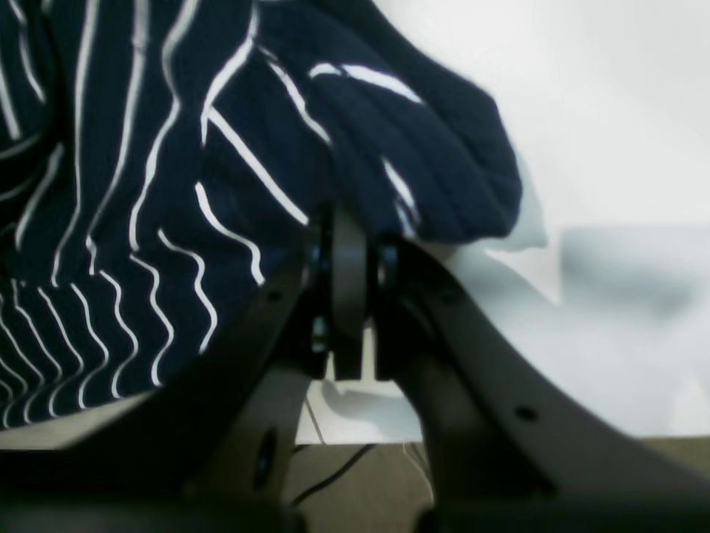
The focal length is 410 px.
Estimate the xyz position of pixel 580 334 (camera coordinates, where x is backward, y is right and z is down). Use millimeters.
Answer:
(-127, 72, 21)

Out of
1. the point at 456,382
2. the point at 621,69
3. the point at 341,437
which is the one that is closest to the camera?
the point at 456,382

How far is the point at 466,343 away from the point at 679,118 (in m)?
0.09

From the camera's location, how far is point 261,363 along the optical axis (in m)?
0.07

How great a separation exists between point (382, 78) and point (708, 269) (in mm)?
105

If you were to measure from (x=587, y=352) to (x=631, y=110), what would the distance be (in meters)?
0.07

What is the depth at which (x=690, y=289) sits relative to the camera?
0.370 ft

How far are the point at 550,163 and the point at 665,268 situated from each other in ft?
0.14

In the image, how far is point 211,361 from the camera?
6.8 cm

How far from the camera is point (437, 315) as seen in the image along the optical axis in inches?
3.01

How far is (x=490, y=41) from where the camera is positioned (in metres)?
0.11

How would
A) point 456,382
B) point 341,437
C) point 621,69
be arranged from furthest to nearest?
point 341,437 > point 621,69 > point 456,382

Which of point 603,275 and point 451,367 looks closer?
point 451,367

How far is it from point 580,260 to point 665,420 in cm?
5.8

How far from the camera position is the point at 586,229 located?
0.12m

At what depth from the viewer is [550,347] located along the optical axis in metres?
0.13

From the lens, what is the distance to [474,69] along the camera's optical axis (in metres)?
0.11

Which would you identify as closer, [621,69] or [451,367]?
[451,367]

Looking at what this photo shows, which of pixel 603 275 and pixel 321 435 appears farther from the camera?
pixel 321 435

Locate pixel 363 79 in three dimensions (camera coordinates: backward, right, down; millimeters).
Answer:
(-113, 2, -52)

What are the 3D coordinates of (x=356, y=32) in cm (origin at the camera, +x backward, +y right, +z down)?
(-11.3, 0.0, -6.6)

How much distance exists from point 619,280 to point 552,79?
61mm

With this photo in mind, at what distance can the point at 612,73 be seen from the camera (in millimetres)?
105
